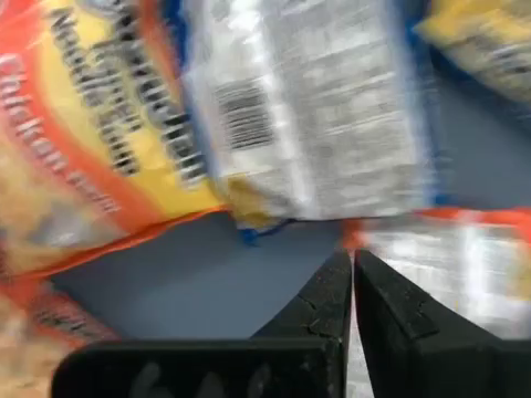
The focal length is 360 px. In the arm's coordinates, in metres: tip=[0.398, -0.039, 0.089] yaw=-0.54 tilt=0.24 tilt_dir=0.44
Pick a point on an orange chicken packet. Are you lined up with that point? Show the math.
Orange chicken packet: pixel (84, 133)
Where the gripper would land: (321, 220)
Offset right in the picture ≈ -0.105 m
Offset up in the picture ≈ 0.042 m
Picture right, in the arm's axes = (cos(yaw), sin(yaw)) = (cos(-0.54), sin(-0.54)) = (0.858, -0.514)
Picture up, in the arm's axes = (-sin(yaw), cos(yaw)) = (0.514, 0.858)
Move = offset right · picture right + offset up · picture up = -0.105 · (0.858, -0.514) + 0.042 · (0.514, 0.858) = (-0.069, 0.090) m
Target = tip + move = (0.398, -0.039) + (-0.069, 0.090) = (0.329, 0.051) m
Length of the move = √((-0.069)² + 0.090²) = 0.113 m
Lined up (within 0.02 m)? 0.113 ≥ 0.02, so no
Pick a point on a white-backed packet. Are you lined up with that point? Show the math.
White-backed packet: pixel (300, 111)
Where the gripper would land: (321, 220)
Offset right in the picture ≈ -0.010 m
Offset up in the picture ≈ 0.052 m
Picture right, in the arm's axes = (cos(yaw), sin(yaw)) = (cos(-0.54), sin(-0.54)) = (0.858, -0.514)
Picture up, in the arm's axes = (-sin(yaw), cos(yaw)) = (0.514, 0.858)
Move = offset right · picture right + offset up · picture up = -0.010 · (0.858, -0.514) + 0.052 · (0.514, 0.858) = (0.018, 0.050) m
Target = tip + move = (0.398, -0.039) + (0.018, 0.050) = (0.416, 0.011) m
Length of the move = √(0.018² + 0.050²) = 0.053 m
Lined up (within 0.02 m)? 0.053 ≥ 0.02, so no
